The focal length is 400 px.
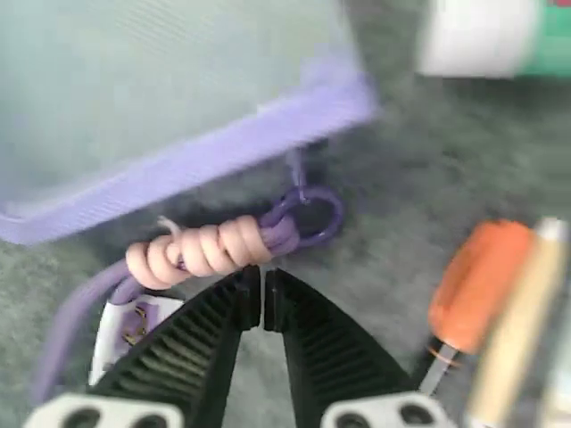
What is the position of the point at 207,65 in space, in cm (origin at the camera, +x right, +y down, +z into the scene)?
(-2.6, -4.5, 12.2)

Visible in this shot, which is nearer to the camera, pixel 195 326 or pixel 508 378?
pixel 195 326

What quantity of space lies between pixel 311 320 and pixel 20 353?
0.12 m

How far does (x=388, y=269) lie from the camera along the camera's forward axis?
0.13 meters

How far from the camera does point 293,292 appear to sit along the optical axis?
0.384ft

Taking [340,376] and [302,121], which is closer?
[340,376]

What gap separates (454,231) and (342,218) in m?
0.03

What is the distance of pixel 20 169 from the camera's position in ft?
0.45

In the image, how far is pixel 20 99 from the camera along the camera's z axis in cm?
13.2

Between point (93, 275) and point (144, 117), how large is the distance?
6.0 cm

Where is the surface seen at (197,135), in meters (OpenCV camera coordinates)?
(-0.031, -0.025, 0.127)

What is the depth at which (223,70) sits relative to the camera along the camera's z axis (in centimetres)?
12.2

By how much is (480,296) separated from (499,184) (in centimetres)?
3.3

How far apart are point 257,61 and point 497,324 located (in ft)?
0.35

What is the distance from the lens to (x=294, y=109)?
0.11m

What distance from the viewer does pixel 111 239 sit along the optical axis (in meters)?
0.14

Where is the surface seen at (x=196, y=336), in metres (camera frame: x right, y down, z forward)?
(-0.023, 0.029, 0.096)

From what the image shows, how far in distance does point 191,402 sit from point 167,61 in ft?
0.32

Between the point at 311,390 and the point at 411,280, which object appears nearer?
the point at 311,390

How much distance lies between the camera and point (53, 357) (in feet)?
0.50

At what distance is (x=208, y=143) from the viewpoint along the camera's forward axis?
12.6 centimetres
